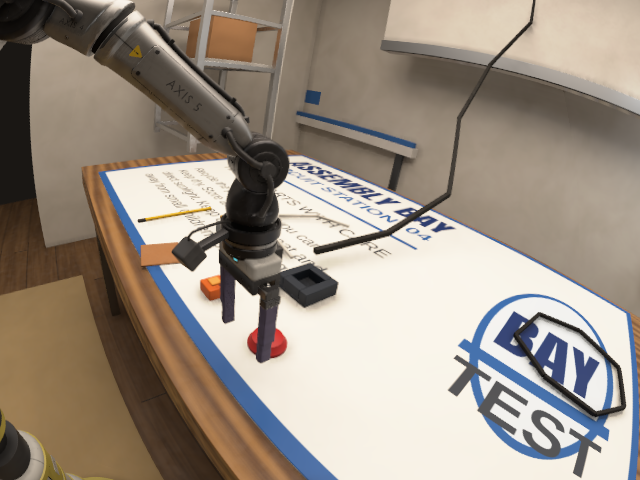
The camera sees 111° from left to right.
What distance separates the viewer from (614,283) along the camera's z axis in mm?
1397

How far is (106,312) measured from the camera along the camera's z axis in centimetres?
151.0

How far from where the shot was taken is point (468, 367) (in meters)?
0.53

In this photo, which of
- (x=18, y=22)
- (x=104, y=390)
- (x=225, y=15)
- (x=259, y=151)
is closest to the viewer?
(x=18, y=22)

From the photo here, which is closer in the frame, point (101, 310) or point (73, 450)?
point (73, 450)

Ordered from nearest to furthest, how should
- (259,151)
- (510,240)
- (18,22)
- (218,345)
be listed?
1. (18,22)
2. (259,151)
3. (218,345)
4. (510,240)

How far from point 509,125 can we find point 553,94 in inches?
14.16

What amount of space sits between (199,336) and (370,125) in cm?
235.8

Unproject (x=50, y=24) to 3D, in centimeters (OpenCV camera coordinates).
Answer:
(-21.9, -17.5, 16.2)

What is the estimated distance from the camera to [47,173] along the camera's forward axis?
5.545 ft

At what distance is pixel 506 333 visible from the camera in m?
0.64

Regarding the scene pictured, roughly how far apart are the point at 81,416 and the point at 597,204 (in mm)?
2755

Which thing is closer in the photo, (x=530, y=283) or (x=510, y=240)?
(x=530, y=283)

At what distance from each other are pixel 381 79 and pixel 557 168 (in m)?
1.46

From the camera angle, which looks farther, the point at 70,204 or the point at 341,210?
the point at 70,204

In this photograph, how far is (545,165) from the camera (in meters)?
1.62

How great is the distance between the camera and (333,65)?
8.661 ft

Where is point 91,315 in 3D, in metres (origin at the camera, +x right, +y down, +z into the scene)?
(-1.229, 0.406, 1.449)

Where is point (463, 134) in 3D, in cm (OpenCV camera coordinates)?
(95.5, -70.2, 197.9)

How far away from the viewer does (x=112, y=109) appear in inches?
72.96

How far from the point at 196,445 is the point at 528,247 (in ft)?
6.82

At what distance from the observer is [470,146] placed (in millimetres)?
1963

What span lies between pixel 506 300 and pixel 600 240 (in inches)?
52.89
